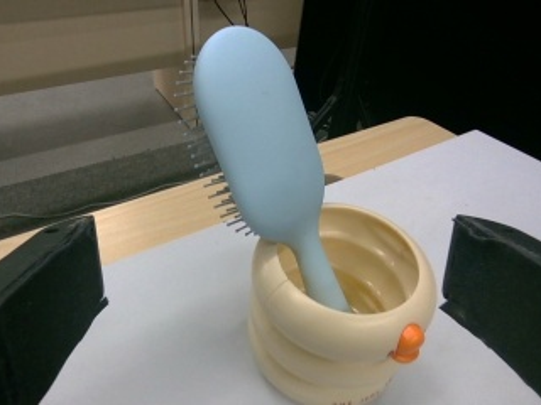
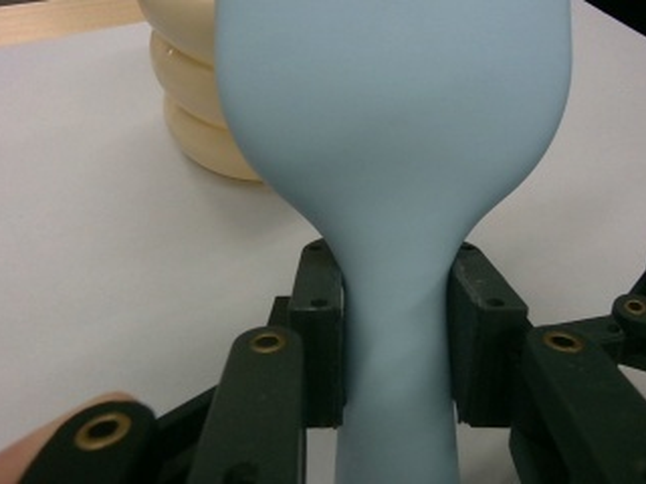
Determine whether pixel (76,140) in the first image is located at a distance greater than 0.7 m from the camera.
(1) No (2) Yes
2
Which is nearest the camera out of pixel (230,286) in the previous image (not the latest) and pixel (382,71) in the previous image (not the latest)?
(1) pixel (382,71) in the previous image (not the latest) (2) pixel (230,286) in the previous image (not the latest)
2
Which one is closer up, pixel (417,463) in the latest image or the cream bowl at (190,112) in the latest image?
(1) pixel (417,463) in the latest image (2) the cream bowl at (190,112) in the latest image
1
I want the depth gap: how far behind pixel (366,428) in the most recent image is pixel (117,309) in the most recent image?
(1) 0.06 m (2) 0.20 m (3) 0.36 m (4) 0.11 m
4
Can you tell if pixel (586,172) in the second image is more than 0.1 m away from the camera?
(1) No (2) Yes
2
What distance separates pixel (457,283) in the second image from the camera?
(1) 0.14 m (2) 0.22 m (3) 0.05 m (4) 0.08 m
4
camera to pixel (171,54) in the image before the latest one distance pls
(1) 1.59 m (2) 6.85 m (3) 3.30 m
1
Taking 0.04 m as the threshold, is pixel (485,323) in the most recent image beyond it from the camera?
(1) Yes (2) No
1
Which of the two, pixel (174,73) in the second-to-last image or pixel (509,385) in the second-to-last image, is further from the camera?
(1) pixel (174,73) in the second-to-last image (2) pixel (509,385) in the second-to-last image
1
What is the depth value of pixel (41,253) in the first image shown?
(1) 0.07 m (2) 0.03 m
1
